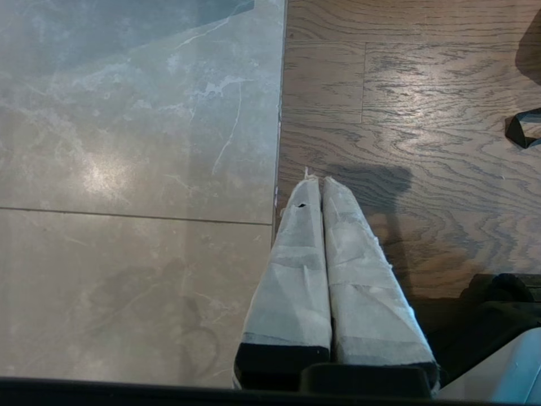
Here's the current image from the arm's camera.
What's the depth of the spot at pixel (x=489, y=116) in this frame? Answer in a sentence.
The image puts the spot at pixel (x=489, y=116) at a depth of 555 mm.
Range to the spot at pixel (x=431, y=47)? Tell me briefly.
The depth at the spot at pixel (x=431, y=47) is 558 mm.
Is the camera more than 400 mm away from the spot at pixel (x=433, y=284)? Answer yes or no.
Yes.
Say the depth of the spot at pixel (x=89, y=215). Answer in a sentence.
In camera coordinates, the spot at pixel (x=89, y=215) has a depth of 609 mm.
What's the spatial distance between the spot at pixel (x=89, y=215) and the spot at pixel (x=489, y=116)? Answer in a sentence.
The distance from the spot at pixel (x=89, y=215) to the spot at pixel (x=489, y=116) is 668 mm.
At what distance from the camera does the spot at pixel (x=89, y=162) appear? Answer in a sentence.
In this image, the depth of the spot at pixel (x=89, y=162) is roughly 605 mm.
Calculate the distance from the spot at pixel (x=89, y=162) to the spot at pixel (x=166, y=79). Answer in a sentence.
From the spot at pixel (x=89, y=162) to the spot at pixel (x=166, y=79) it is 185 mm.
